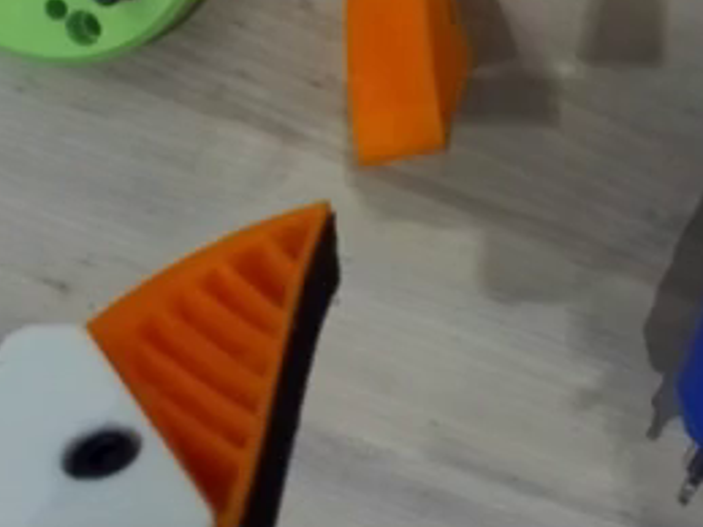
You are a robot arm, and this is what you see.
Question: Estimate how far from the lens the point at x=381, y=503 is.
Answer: 36.5 centimetres

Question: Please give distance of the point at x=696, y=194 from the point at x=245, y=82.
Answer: 14.3 centimetres

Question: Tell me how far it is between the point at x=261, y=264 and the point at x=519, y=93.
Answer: 15.1 centimetres

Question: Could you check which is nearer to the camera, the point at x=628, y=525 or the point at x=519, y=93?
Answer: The point at x=519, y=93

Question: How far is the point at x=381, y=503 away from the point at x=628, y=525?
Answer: 8.8 centimetres

